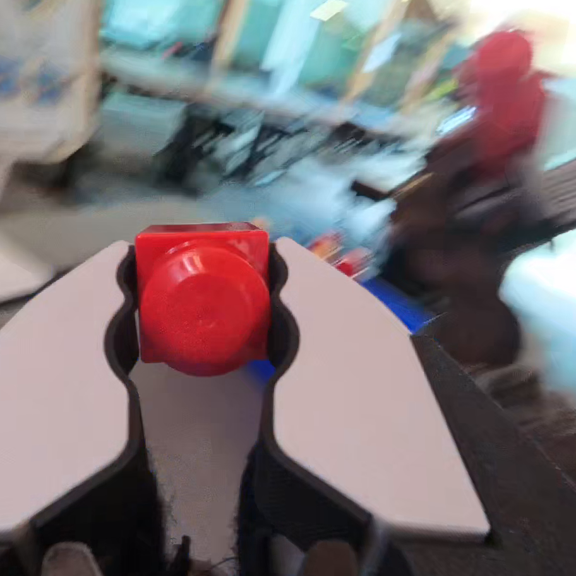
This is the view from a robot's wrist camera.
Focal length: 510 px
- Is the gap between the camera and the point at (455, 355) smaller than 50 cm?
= Yes.
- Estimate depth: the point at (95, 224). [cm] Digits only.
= 80.1
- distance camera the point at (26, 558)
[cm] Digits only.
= 5.9
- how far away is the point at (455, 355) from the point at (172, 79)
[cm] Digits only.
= 283.8
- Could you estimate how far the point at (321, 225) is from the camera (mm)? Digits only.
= 4327
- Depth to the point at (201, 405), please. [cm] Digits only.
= 51.2
